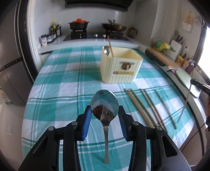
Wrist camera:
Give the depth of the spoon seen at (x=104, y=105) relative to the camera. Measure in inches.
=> 4.3
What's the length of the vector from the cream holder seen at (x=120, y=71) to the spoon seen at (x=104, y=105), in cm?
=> 23.0
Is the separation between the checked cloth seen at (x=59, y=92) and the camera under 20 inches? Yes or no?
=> yes
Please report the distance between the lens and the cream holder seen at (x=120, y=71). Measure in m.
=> 0.313
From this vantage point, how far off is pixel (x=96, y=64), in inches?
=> 17.8
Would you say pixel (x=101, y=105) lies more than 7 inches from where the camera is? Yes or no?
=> no
